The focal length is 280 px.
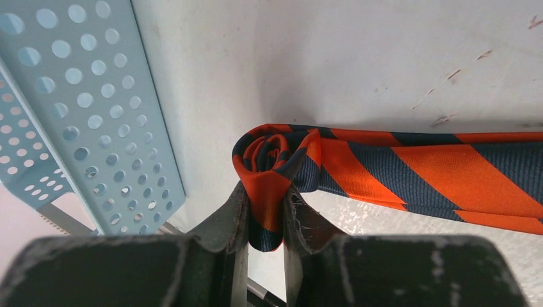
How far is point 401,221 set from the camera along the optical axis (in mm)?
160

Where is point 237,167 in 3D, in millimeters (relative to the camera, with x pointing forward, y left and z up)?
(123, 16, -6)

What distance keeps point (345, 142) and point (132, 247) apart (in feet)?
0.398

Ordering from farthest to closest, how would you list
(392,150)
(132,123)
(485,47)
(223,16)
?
1. (132,123)
2. (223,16)
3. (392,150)
4. (485,47)

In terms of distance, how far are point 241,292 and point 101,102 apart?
6.33 inches

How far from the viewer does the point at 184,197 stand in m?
0.273

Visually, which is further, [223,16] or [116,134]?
[116,134]

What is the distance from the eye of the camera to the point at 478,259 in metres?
0.032

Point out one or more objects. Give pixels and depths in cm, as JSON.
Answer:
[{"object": "small roll", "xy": [269, 149], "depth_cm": 14.2}]

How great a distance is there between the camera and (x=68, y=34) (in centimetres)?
14.8

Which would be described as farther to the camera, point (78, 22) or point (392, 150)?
point (78, 22)

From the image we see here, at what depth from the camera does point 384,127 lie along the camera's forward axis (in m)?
0.135

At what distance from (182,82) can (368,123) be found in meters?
0.129

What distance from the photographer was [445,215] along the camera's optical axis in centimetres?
13.3

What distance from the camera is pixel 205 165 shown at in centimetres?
23.3

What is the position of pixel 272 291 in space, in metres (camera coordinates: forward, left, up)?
(0.291, 0.001, -0.146)

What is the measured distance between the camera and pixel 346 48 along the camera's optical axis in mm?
125

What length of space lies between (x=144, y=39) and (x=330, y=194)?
16.5 cm
